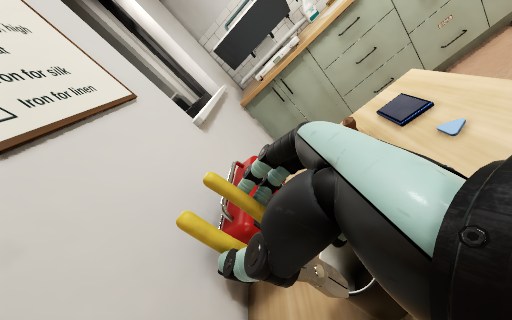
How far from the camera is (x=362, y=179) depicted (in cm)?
6.1

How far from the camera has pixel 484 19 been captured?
4.333ft

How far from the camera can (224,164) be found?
75.0 centimetres

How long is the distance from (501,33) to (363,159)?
2295 mm

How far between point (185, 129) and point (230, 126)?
1.333 feet

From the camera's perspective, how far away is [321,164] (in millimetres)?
84

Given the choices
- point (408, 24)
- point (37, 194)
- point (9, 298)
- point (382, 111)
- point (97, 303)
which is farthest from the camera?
point (408, 24)

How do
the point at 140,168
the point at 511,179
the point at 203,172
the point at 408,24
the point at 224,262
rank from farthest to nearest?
the point at 408,24 → the point at 203,172 → the point at 140,168 → the point at 224,262 → the point at 511,179

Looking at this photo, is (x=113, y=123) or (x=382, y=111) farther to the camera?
(x=382, y=111)

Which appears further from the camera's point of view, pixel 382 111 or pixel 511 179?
pixel 382 111

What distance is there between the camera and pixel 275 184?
0.602 ft

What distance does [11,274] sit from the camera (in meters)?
0.216

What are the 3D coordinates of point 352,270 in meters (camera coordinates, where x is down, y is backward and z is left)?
(0.167, -0.303, -0.146)

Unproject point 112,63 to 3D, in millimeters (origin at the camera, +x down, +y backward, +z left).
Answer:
(-292, -607, 434)

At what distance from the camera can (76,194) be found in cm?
31.1

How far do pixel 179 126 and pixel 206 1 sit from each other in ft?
5.452

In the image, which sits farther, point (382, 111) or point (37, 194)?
point (382, 111)

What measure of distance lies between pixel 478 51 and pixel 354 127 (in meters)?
1.775

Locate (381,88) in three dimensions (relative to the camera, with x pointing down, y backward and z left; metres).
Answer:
(-0.529, -1.487, -0.929)

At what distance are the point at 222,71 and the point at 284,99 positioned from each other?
0.752 metres

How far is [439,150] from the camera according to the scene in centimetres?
35.3

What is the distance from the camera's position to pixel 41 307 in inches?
8.55

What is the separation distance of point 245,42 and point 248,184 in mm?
1686
